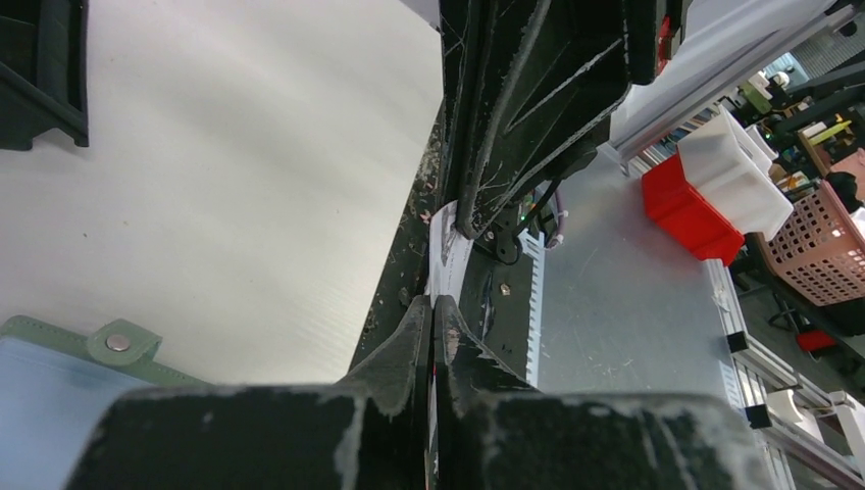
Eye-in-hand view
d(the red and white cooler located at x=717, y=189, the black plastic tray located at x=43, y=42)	73.3 cm
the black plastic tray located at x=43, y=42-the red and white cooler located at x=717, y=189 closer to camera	the black plastic tray
